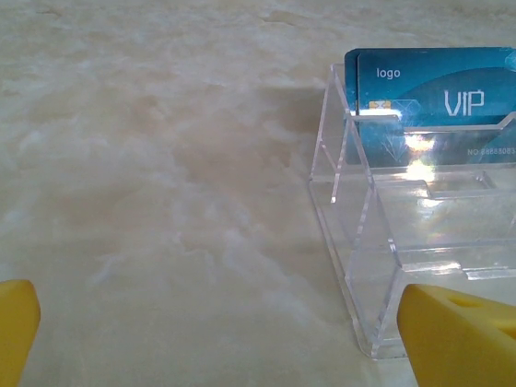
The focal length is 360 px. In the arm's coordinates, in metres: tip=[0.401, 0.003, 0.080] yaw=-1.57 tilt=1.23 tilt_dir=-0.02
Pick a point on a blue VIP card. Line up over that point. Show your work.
Blue VIP card: pixel (437, 89)
Where the gripper would land: (207, 373)
Error right in the picture ~ 0.106 m
Error up in the picture ~ 0.108 m
Picture right, in the arm's axes = (cos(yaw), sin(yaw)) = (cos(-1.57), sin(-1.57)) = (0.001, -1.000)
Picture up, in the arm's axes = (-sin(yaw), cos(yaw)) = (1.000, 0.001)
Move = error right * picture right + error up * picture up = 0.106 * (0.001, -1.000) + 0.108 * (1.000, 0.001) = (0.108, -0.106) m
Goal = tip + move = (0.401, 0.003) + (0.108, -0.106) = (0.509, -0.103) m
Distance to move = sqrt(0.108**2 + (-0.106)**2) = 0.151 m
Lined up to begin with (within 0.02 m)? 0.151 >= 0.02, so no
